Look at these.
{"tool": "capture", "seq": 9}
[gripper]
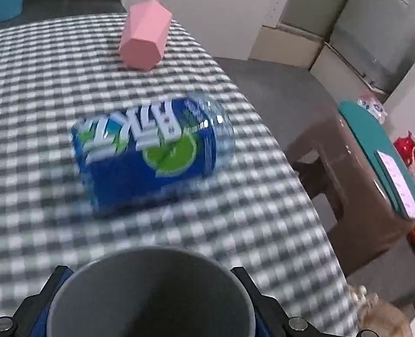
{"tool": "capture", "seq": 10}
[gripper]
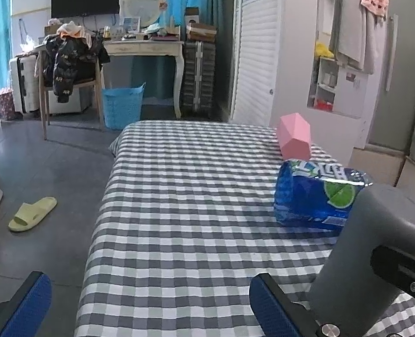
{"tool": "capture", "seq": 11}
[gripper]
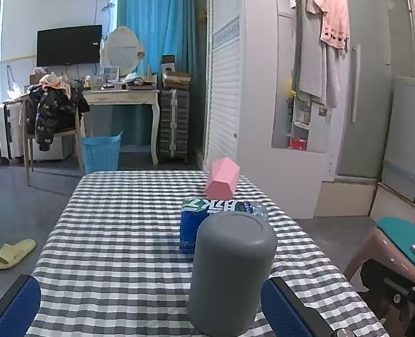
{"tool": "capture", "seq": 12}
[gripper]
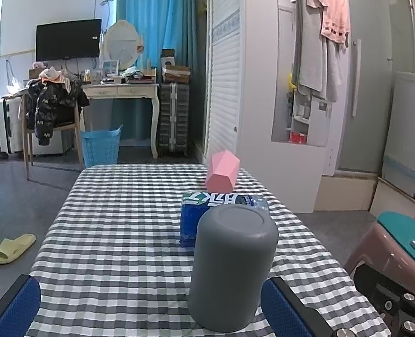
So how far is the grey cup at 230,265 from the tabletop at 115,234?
20.6 centimeters
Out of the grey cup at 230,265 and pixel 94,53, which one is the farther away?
pixel 94,53
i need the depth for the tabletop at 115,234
34.0 centimeters
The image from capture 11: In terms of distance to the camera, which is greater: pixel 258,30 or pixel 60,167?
pixel 60,167
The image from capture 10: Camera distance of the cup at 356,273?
14.6 centimeters
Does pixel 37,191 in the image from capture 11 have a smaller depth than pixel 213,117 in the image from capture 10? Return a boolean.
true
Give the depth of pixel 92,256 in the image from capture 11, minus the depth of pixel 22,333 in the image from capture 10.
23.6 centimeters
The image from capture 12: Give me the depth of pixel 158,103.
234.3 centimeters
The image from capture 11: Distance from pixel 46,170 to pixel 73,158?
39.4 centimeters
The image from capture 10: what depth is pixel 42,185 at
116.4 centimeters
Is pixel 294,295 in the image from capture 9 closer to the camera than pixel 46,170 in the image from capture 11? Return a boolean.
true
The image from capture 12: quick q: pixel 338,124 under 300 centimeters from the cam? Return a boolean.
true
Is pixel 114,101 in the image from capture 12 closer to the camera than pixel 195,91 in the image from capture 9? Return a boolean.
false
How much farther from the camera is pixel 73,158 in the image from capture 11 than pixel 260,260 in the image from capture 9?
224.7 centimeters
